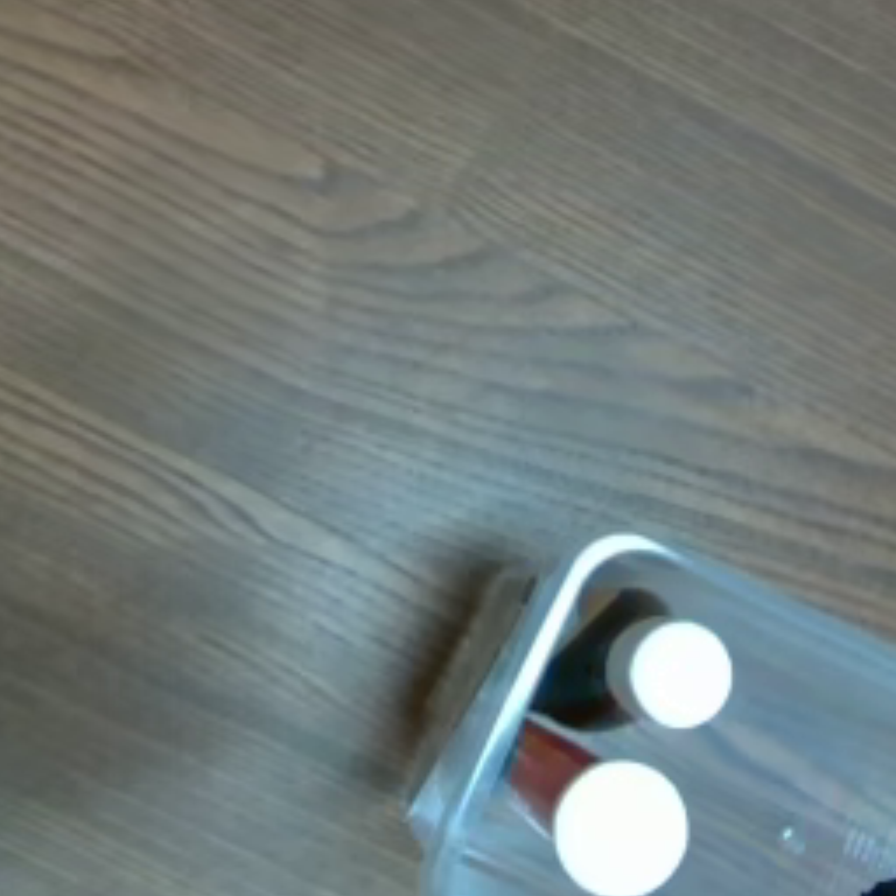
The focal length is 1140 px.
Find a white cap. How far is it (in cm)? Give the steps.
Pixel: (624, 817)
Opposite edges: (554, 829), (687, 829)
Apparent size = 687 - 554 = 133 px
Physical size ~ 3.4 cm
Distance from the camera = focal length * physical size / apparent size = 1140 * 3.4 / 133 = 29.1 cm
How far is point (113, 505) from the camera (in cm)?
40.9
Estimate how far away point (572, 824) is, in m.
0.28
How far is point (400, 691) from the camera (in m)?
0.42
